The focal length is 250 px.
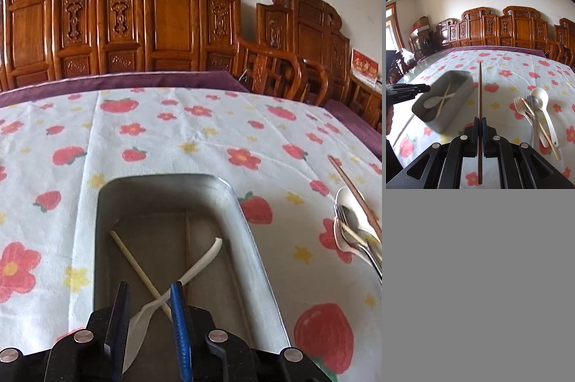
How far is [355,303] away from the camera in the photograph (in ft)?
0.698

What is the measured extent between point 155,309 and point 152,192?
4.33 inches

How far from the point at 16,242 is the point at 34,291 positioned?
2.64 inches

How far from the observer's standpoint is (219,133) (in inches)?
16.73

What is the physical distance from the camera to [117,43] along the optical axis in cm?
99.9

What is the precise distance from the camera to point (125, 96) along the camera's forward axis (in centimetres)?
51.9

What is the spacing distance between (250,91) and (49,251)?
1025 mm

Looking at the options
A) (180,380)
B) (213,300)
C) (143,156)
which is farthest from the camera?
(143,156)

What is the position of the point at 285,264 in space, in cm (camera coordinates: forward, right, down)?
(24.0, 10.2, 7.3)

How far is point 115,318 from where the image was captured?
8.2cm

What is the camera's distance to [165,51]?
1.073 meters

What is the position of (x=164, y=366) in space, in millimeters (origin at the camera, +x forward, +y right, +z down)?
(151, -16, 131)

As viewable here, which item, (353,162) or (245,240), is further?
(353,162)

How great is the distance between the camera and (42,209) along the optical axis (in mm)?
249

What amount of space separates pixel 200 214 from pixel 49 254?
0.163 m

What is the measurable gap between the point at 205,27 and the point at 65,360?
133.1 centimetres

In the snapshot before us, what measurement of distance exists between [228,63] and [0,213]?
1237 mm

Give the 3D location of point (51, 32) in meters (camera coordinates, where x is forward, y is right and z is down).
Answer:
(0.876, -0.614, -0.810)

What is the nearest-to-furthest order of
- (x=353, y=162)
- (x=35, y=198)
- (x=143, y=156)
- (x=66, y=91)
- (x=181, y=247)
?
(x=181, y=247), (x=35, y=198), (x=143, y=156), (x=353, y=162), (x=66, y=91)

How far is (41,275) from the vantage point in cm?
18.9

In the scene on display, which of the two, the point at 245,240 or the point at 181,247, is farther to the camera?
the point at 181,247

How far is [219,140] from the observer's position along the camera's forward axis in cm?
40.6

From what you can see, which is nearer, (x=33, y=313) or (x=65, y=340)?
(x=65, y=340)
